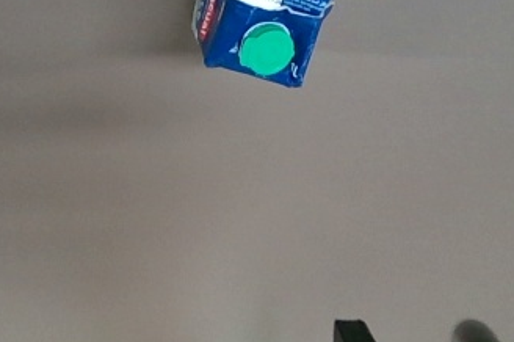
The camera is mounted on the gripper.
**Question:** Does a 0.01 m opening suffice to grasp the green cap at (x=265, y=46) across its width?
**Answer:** no

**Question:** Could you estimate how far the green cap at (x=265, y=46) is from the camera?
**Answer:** 0.371 m

